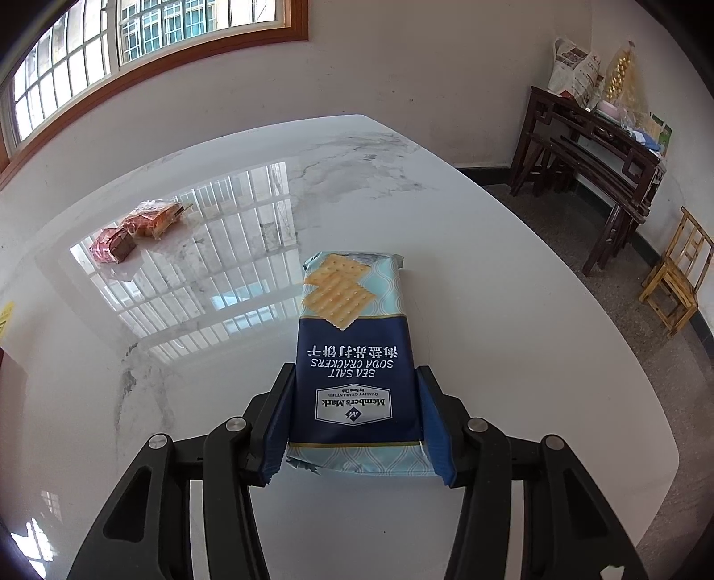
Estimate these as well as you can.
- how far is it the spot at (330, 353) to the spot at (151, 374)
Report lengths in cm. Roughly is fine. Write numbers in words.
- eleven centimetres
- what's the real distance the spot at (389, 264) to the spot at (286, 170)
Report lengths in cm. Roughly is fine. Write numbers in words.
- twenty centimetres
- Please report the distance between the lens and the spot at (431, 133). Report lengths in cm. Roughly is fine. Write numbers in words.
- one hundred nineteen centimetres
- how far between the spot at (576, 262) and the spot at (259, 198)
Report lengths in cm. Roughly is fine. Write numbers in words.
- one hundred sixty-three centimetres
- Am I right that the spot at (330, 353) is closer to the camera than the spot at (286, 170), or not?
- yes
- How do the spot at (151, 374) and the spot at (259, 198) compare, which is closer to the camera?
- the spot at (151, 374)
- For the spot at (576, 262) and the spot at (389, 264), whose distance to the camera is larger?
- the spot at (576, 262)
